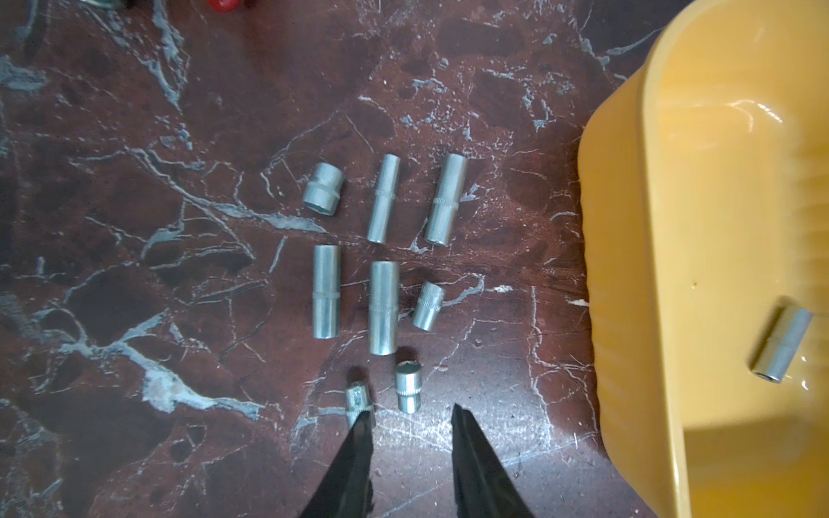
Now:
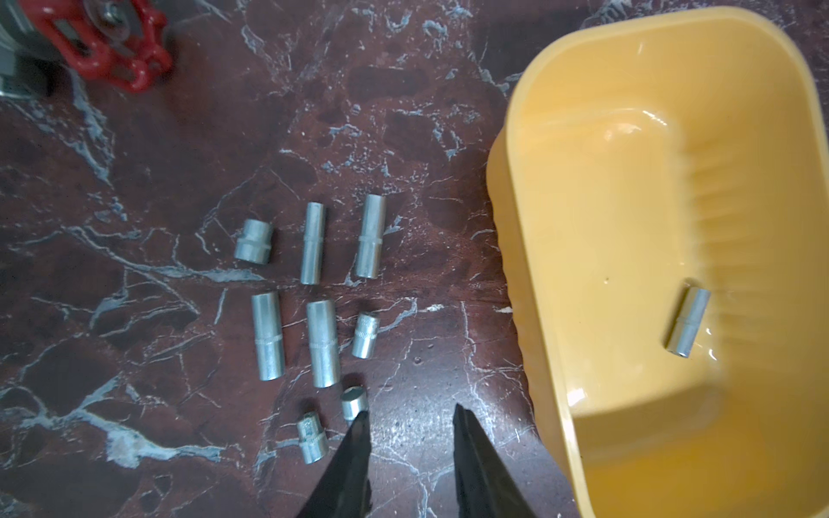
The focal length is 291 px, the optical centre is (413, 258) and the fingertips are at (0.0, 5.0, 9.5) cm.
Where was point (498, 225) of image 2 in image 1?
[585, 207]
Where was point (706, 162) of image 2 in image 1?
[821, 169]
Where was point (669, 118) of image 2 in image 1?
[787, 114]
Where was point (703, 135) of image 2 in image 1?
[821, 137]
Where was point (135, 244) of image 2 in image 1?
[197, 176]
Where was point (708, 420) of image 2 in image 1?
[790, 456]
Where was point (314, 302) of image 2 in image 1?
[380, 262]
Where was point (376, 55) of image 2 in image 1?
[472, 9]
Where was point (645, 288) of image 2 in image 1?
[735, 300]
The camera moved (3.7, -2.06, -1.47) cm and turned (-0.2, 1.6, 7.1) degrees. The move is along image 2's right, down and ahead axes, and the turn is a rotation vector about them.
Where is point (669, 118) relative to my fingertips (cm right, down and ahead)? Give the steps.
Match in image 1: (787, 114)
Lens distortion: small
With the camera's turn undone = (787, 114) rotated by (0.2, -1.6, -7.1) degrees = (747, 74)
Disparity in x = 747 − 669 = 78 px
Pixels from centre = 747 − 413 = 334 px
Depth = (focal length × move right − pixels from centre × move ahead) / disparity = (291 × 3.7 − 334 × (-1.47)) / 78 = (1076.7 − (-490.98)) / 78 = 1567.68 / 78 = 20.1 cm
Right of the camera ≈ 17.7 cm
Down from the camera ≈ -9.1 cm
From the fingertips = (right, down, depth) − fingertips = (17.7, -9.1, 20.1) − (0.0, 5.0, 9.5) = (17.7, -14.1, 10.6) cm
Between the fingers? no
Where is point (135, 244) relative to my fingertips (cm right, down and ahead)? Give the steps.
Match in image 1: (197, 176)
Lens distortion: small, but non-square pixels can throw off triangulation
Depth ≈ 17.7 cm
Right of the camera = (x − centre x) × depth / focal length = (135 − 413) × 17.7 / 291 = -16.9 cm
Down from the camera = (y − centre y) × depth / focal length = (244 − 258) × 17.7 / 291 = -0.9 cm
From the fingertips = (right, down, depth) − fingertips = (-16.9, -0.9, 17.7) − (0.0, 5.0, 9.5) = (-16.9, -5.9, 8.2) cm
Between the fingers? no
